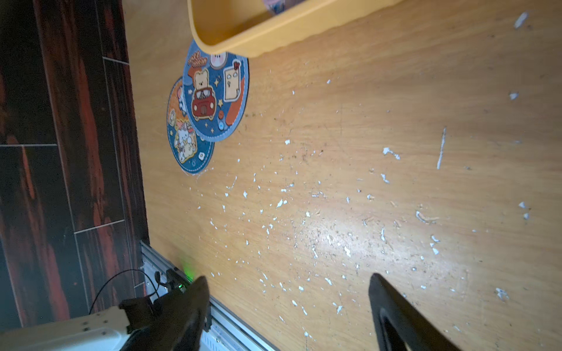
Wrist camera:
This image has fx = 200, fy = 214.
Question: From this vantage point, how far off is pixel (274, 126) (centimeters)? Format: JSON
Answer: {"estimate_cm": 26.3}

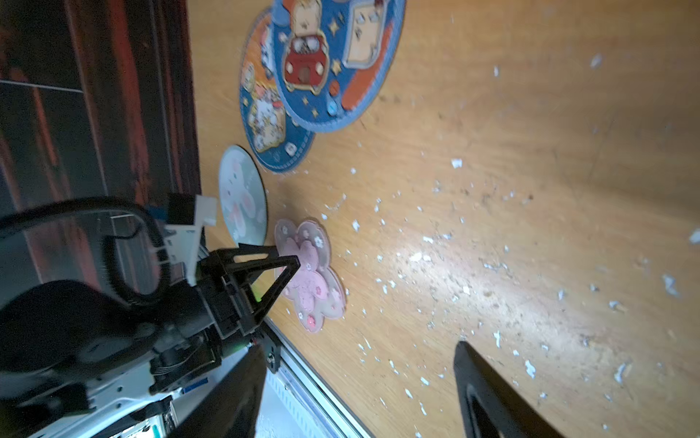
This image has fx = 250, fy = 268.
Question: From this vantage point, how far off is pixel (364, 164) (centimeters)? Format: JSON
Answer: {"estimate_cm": 23.1}

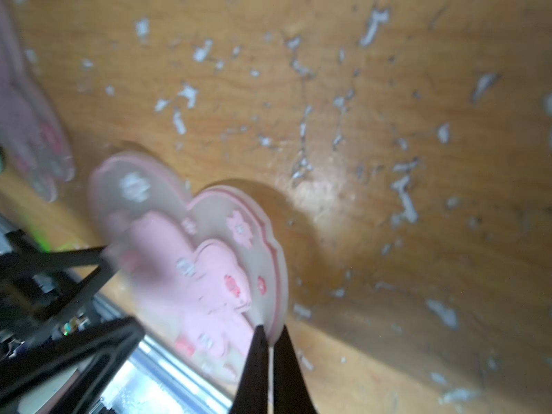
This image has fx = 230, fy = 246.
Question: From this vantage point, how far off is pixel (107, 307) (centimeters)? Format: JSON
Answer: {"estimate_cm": 22.9}

